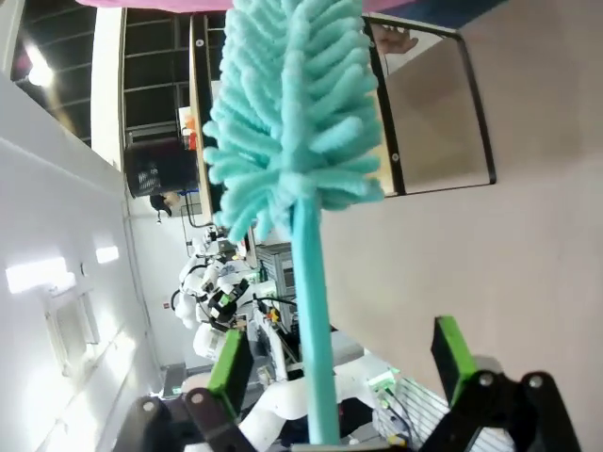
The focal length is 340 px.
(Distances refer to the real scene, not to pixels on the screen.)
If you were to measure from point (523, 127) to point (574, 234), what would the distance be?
13.2cm

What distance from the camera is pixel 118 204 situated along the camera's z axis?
15.973 ft

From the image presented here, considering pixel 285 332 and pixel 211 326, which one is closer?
pixel 211 326

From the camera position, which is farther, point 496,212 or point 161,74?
point 161,74

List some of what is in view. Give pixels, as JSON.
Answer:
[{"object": "duster", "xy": [292, 123]}]

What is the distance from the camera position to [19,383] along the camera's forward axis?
5.017 feet

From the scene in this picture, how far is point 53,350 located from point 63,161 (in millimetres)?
1873

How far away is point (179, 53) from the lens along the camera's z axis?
499.8 centimetres

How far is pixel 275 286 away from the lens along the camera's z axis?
2.326 m

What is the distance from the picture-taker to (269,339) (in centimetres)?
271.0

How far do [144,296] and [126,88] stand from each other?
350.2 cm

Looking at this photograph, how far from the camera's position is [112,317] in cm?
384.0

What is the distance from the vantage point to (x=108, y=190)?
445.2cm

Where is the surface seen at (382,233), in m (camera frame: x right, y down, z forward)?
(0.175, -0.004, 0.662)

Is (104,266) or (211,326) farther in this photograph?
(104,266)

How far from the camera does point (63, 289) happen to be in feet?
8.543

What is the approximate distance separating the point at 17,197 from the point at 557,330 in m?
2.926

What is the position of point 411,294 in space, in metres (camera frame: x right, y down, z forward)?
(0.214, 0.108, 0.597)
